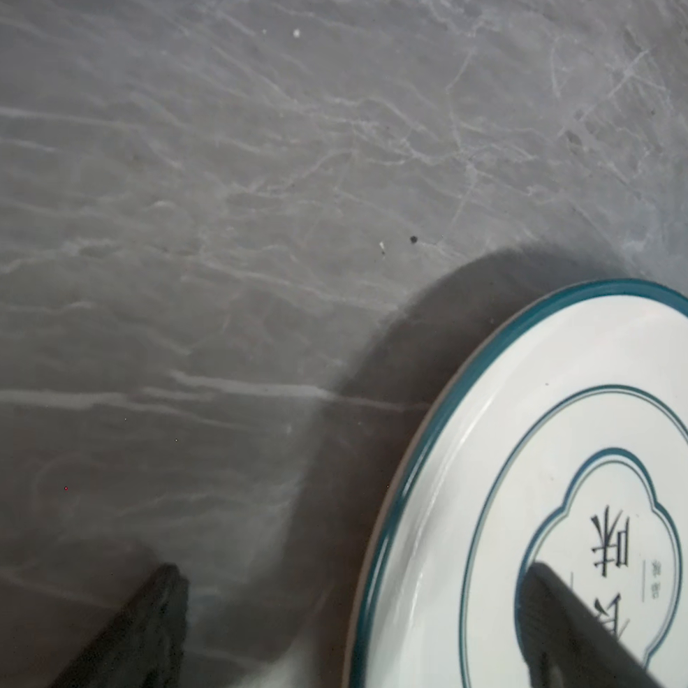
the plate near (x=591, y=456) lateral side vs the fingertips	right
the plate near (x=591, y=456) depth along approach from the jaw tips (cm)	5
